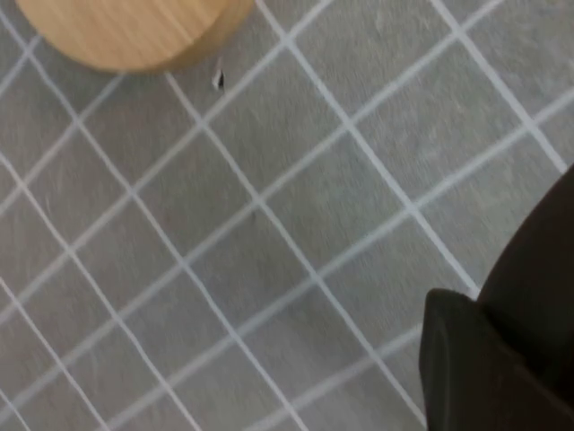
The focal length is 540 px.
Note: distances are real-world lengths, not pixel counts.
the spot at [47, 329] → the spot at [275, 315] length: 12.6 cm
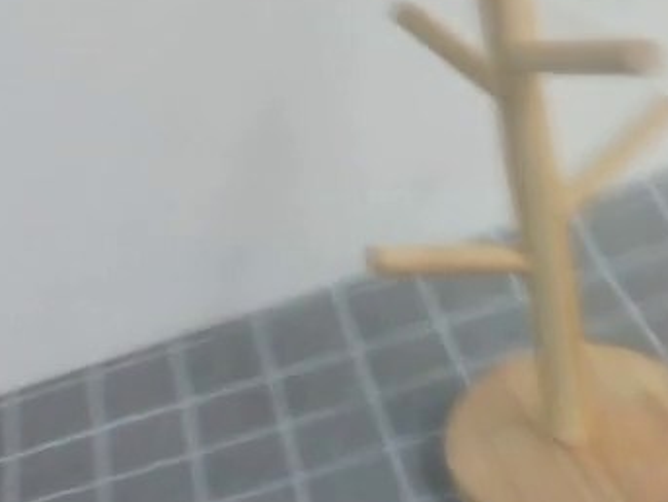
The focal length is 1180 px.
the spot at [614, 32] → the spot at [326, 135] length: 17.2 cm
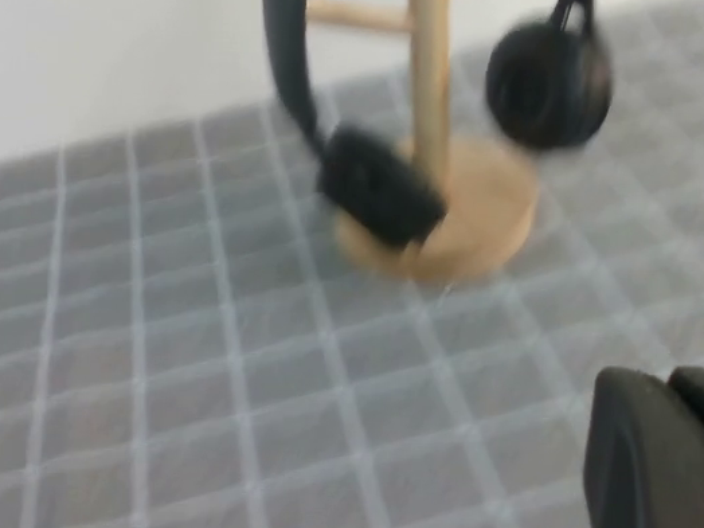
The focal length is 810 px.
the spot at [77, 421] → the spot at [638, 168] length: 37.1 cm
